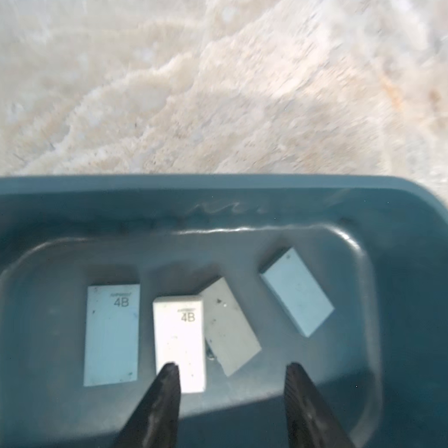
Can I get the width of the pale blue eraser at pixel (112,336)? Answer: Approx. 1.0 in.
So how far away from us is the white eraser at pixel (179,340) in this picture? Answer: Approx. 5.7 in.
